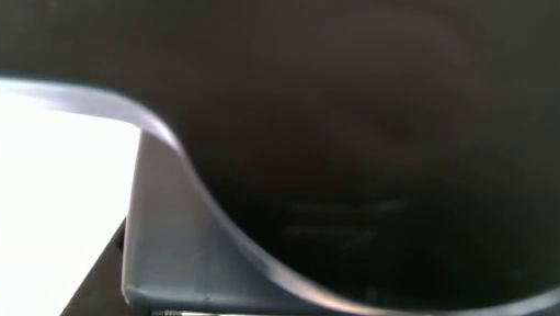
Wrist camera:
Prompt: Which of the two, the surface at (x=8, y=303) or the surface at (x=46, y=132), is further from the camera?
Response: The surface at (x=8, y=303).

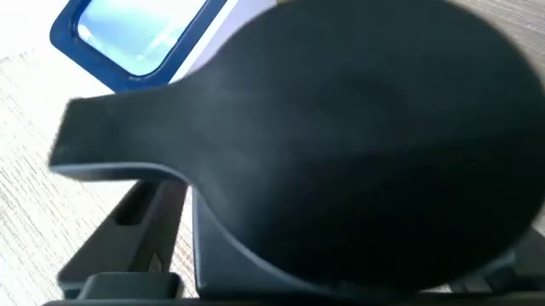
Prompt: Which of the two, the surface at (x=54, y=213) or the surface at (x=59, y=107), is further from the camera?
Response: The surface at (x=59, y=107).

